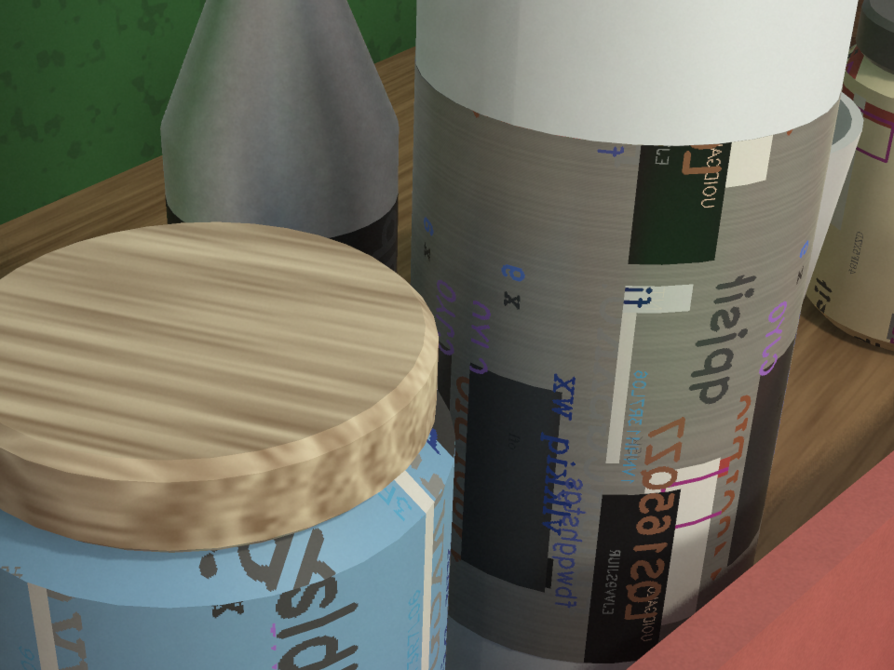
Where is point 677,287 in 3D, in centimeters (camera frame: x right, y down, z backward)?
(3.8, -0.8, -23.1)

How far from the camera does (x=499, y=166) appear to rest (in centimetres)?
22.8

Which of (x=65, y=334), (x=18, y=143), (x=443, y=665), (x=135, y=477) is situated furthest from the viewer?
(x=18, y=143)

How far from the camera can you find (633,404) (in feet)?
0.796

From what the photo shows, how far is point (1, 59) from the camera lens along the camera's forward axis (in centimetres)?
49.4

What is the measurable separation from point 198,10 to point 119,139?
0.063m

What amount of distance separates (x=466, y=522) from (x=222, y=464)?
100mm

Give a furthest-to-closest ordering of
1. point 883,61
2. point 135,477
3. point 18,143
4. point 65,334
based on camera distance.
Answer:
point 18,143
point 883,61
point 65,334
point 135,477

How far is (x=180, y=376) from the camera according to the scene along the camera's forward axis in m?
0.192

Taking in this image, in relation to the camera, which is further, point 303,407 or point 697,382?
point 697,382

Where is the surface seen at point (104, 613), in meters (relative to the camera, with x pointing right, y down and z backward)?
(-0.045, 0.037, -0.183)

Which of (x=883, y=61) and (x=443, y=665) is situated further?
(x=883, y=61)

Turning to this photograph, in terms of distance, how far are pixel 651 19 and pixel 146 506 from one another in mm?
102

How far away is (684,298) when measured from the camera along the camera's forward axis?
0.764ft

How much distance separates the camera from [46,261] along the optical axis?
22.0cm

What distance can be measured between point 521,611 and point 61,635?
0.353 ft

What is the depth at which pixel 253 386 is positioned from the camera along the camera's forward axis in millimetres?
191

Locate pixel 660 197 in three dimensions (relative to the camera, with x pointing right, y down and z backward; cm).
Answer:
(3.4, -2.2, -22.2)

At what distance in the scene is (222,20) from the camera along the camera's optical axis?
28.8cm

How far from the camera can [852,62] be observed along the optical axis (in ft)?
1.443

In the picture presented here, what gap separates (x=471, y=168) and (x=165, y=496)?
8.5 cm

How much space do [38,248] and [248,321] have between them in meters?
0.321
